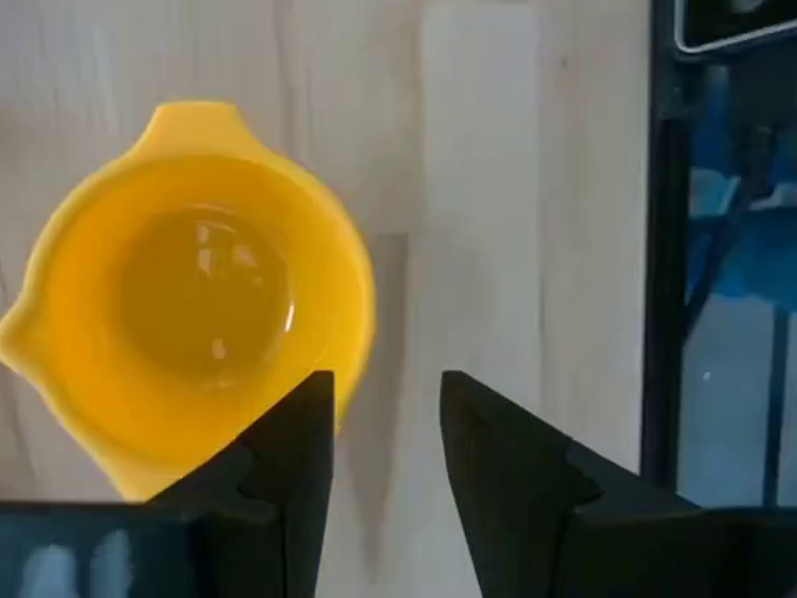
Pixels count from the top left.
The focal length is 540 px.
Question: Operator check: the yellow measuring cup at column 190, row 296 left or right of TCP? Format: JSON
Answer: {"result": "left"}

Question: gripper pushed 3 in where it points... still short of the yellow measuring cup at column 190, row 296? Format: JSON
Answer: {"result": false}

